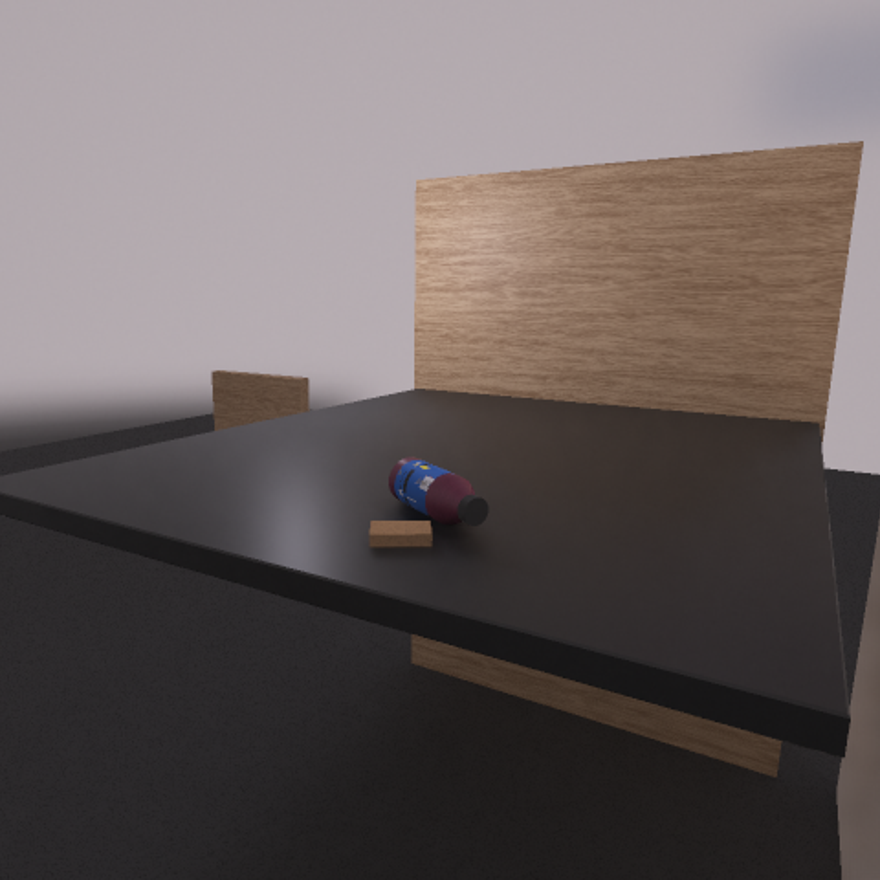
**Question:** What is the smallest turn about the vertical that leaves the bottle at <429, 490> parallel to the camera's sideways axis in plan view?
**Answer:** 59 degrees

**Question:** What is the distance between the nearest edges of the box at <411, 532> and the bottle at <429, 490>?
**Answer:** 1.2 centimeters

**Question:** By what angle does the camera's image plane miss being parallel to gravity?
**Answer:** 12 degrees

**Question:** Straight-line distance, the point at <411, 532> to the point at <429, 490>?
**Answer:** 6.7 centimeters

